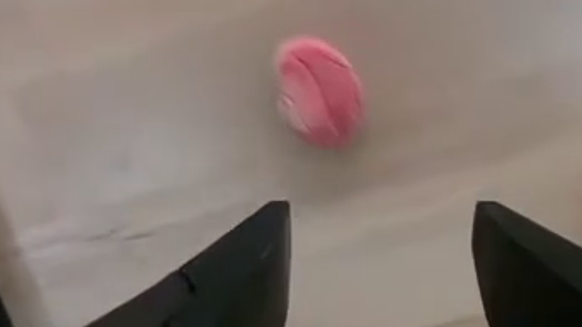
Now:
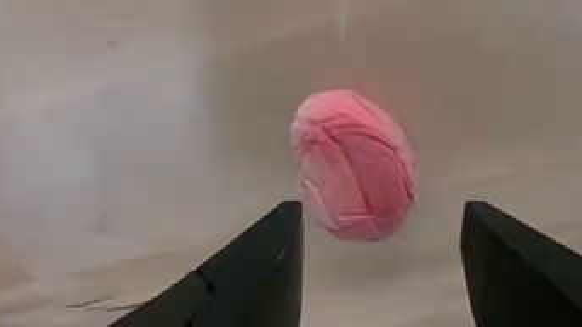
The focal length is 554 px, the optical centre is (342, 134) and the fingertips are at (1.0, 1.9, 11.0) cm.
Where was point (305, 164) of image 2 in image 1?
[284, 83]
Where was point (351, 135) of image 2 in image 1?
[317, 60]
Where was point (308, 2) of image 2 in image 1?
out of view
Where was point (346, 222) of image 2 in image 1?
[314, 127]
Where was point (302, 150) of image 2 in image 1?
[281, 71]
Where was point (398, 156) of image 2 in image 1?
[350, 75]
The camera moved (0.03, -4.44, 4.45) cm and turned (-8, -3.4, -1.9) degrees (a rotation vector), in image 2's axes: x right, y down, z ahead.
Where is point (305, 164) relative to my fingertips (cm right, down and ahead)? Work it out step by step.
Same point in image 1: (284, 83)
Lens distortion: small
With the camera's turn undone = (284, 83) rotated by (8, 3.4, 1.9) degrees = (319, 2)
Disparity in y = 2 - 164 = -162 px
Pixels from centre = 2 - 134 = -132 px
Depth = (focal length * move down - pixels from centre * move ahead) / disparity = (554 * (-4.44) - (-132) * 4.45) / (-162) = (-2459.76 - (-587.4)) / (-162) = -1872.36 / (-162) = 11.6 cm
Right of the camera = (x - centre x) * depth / focal length = (305 - 342) * 11.6 / 554 = -0.8 cm
Down from the camera = (y - centre y) * depth / focal length = (164 - 134) * 11.6 / 554 = 0.6 cm
Offset = (right, down, depth) - fingertips = (-0.8, 0.6, 11.6) - (1.0, 1.9, 11.0) = (-1.8, -1.3, 0.6) cm
Would closing now pinch that exact spot? maybe
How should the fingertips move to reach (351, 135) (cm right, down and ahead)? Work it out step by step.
Same point in image 1: (317, 60)
Lens distortion: small
With the camera's turn undone = (317, 60) rotated by (8, 3.4, 1.9) degrees = (354, -21)
Disparity in y = -21 - 135 = -156 px
Pixels from centre = -21 - 134 = -155 px
Depth = (focal length * move down - pixels from centre * move ahead) / disparity = (554 * (-4.44) - (-155) * 4.45) / (-156) = (-2459.76 - (-689.75)) / (-156) = -1770.01 / (-156) = 11.3 cm
Right of the camera = (x - centre x) * depth / focal length = (351 - 342) * 11.3 / 554 = 0.2 cm
Down from the camera = (y - centre y) * depth / focal length = (135 - 134) * 11.3 / 554 = 0.0 cm
Offset = (right, down, depth) - fingertips = (0.2, 0.0, 11.3) - (1.0, 1.9, 11.0) = (-0.8, -1.9, 0.3) cm
Would closing now pinch that exact spot? maybe
